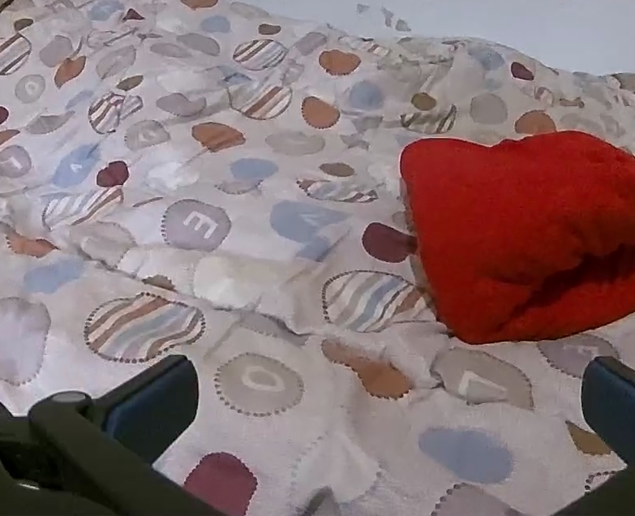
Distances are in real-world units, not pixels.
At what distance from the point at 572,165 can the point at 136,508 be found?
15.82 inches

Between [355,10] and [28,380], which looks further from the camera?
[355,10]

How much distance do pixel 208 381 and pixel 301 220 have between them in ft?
0.693

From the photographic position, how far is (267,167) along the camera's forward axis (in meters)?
0.626

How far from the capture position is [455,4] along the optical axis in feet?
5.199

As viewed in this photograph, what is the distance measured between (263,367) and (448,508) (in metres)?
0.133

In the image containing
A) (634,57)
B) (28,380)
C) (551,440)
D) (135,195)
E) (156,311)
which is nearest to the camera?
(551,440)

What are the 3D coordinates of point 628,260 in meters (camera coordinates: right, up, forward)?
(0.231, -0.004, 0.408)

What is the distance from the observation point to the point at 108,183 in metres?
0.603

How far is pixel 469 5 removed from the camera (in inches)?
62.07

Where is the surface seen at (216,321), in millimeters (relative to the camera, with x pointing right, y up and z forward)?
(-66, -42, 388)

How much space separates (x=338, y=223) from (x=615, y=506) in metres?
0.444

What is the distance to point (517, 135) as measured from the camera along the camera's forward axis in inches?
30.46

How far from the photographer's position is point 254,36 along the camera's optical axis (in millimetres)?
902

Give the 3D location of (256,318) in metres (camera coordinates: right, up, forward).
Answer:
(-0.041, -0.040, 0.398)

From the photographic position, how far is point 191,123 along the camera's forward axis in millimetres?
678

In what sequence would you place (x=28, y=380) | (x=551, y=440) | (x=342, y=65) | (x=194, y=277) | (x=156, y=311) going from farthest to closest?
(x=342, y=65) → (x=194, y=277) → (x=156, y=311) → (x=28, y=380) → (x=551, y=440)

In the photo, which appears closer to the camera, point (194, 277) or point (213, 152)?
point (194, 277)

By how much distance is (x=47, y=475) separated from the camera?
0.292 feet

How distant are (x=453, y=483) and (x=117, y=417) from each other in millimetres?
217

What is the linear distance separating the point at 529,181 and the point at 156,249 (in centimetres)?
28.9

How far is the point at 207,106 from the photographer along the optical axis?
27.47 inches

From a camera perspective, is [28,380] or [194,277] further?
[194,277]
